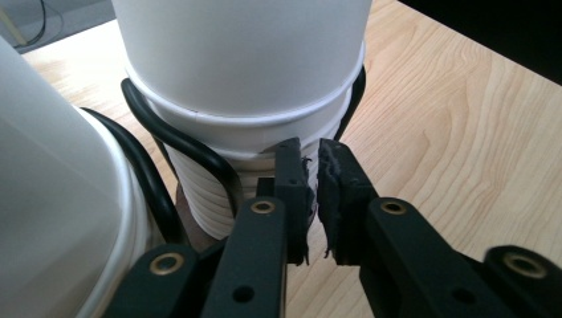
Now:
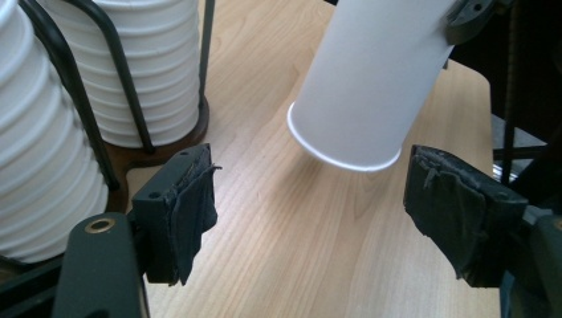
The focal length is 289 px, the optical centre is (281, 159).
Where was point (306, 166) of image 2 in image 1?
hidden
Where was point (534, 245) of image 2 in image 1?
on the gripper
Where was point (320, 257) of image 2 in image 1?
out of view
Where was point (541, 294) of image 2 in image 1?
on the gripper
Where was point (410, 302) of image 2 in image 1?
out of view
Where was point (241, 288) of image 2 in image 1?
out of view
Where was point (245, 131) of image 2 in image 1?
hidden
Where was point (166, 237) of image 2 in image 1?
on the gripper
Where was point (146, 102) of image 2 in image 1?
hidden
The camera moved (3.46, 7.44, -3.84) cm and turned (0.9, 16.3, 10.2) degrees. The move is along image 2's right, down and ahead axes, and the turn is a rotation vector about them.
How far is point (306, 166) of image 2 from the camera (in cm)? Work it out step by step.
Match in image 1: hidden, so can't triangulate
Depth by eye ≈ 26.3 cm
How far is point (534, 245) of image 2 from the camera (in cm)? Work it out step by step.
Match in image 1: it moves with the camera, so can't triangulate
Depth by eye ≈ 5.7 cm
